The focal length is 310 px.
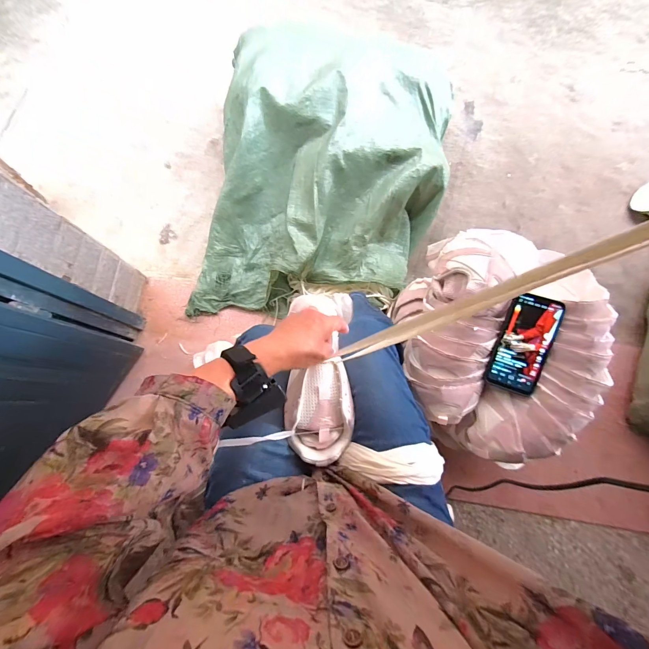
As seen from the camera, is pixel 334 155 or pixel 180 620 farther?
pixel 334 155

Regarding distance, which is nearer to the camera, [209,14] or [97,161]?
[97,161]

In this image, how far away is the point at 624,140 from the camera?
125.4 centimetres

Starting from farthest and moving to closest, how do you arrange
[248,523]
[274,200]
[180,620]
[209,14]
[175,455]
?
1. [209,14]
2. [274,200]
3. [248,523]
4. [175,455]
5. [180,620]

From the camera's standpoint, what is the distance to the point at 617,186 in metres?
1.171

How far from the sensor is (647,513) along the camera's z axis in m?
0.823

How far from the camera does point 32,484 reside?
0.210 meters

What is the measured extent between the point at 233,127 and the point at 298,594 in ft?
3.631

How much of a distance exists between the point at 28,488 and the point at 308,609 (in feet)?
0.689

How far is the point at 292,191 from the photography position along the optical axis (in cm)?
88.6

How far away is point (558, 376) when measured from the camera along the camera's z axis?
522 millimetres

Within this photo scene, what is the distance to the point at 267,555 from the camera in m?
0.289

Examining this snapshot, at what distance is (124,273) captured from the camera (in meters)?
0.898

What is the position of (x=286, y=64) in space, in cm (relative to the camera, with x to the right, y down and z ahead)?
(-10.6, -73.1, 87.7)

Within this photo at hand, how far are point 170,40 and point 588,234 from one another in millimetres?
2000

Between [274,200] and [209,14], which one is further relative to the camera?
[209,14]

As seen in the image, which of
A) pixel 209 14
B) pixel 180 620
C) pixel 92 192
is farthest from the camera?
pixel 209 14

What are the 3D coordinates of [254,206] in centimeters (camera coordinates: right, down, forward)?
(-21.7, -36.3, 95.8)

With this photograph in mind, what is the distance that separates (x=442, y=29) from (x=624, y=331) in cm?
153.9

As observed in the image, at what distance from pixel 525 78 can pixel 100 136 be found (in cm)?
183.4

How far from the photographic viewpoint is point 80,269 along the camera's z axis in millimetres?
738

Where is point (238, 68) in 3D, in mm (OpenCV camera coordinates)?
(-261, -778, 946)

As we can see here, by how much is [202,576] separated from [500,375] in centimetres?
50.6
